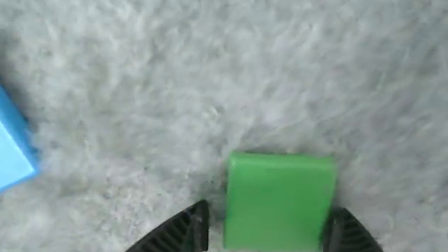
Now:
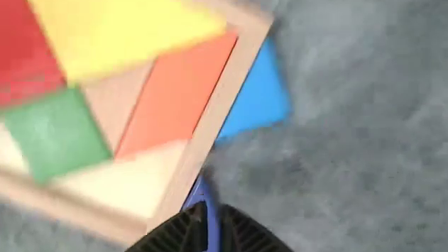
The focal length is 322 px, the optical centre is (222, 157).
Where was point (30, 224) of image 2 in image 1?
out of view
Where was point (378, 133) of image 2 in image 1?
[186, 176]
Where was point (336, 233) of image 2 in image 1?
out of view
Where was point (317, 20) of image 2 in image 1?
[54, 38]
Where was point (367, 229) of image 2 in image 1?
out of view
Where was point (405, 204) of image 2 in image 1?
out of view
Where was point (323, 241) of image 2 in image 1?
out of view
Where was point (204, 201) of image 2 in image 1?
on the gripper
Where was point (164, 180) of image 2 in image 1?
out of view
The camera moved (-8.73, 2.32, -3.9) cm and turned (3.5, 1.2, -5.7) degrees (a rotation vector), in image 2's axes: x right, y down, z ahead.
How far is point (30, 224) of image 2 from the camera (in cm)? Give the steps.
In image 1: out of view, so can't triangulate
Depth ≈ 15.7 cm
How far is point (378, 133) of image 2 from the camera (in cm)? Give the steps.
In image 1: (186, 176)
Lens distortion: small
Corrected for the turn = (186, 176) rotated by (-3.5, -1.2, 5.7) degrees = (176, 192)
Shift in x = 176 - 378 = -202 px
Pixels from centre = 176 - 222 = -46 px
Depth = (focal length * move right - pixels from centre * move ahead) / shift = (322 * (-8.73) - (-46) * (-3.9)) / (-202) = (-2811.06 - 179.4) / (-202) = -2990.46 / (-202) = 14.8 cm
